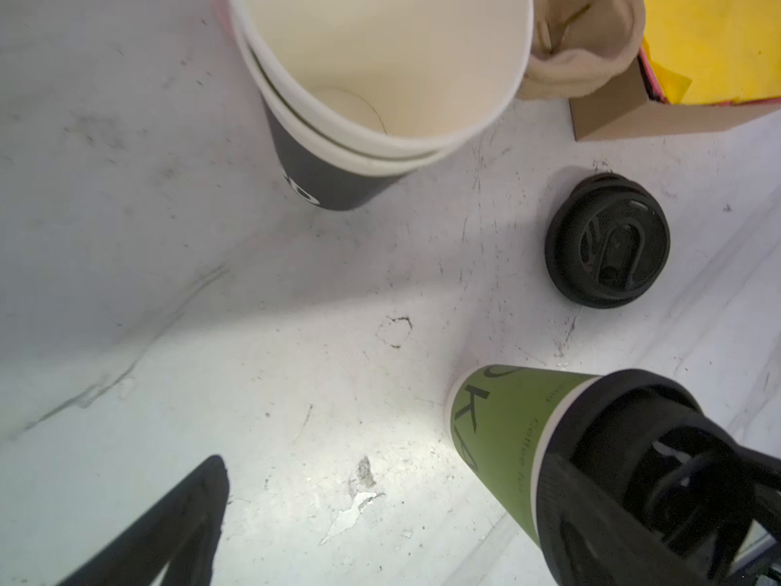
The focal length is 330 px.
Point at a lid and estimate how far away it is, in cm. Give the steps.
Location: (607, 247)
Edges: (560, 208), (654, 280)
Apparent span = √((654 − 560)² + (280 − 208)²) = 118 px
Real span ≈ 8.3 cm
Distance = focal length × real span ÷ apparent span = 330 × 8.3 ÷ 118 = 23.2 cm
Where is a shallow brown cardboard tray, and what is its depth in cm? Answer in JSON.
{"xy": [617, 113], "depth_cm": 23.5}
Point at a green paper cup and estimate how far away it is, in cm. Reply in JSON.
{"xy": [506, 404], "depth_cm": 16.3}
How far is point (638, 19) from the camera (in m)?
0.199
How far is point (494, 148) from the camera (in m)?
0.246
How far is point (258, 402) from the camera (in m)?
0.190
